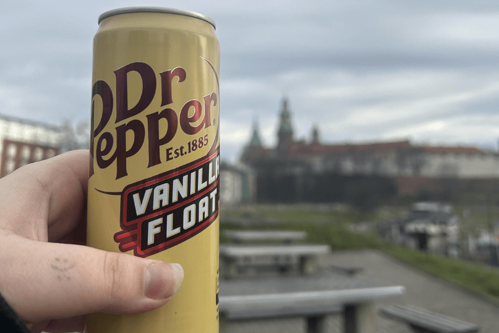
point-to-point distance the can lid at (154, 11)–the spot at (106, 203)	3.6 inches
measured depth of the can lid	10.7 inches
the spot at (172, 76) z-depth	10.6 inches
